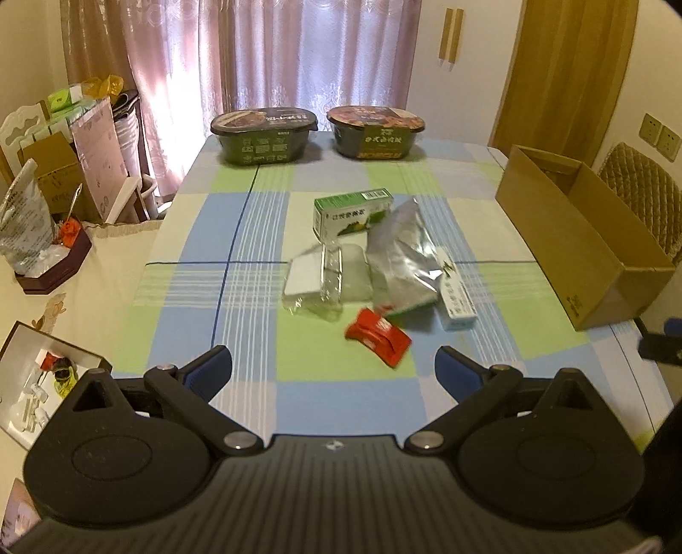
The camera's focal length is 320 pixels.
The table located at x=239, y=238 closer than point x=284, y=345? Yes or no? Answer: no
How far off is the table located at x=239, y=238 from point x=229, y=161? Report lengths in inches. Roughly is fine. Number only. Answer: 9
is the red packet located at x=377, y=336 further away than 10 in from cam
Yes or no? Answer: yes
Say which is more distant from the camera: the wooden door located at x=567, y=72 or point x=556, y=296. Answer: wooden door located at x=567, y=72
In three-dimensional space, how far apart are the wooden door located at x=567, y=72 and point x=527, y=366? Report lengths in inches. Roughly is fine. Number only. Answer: 34
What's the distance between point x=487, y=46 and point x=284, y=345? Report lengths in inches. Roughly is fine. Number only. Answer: 39
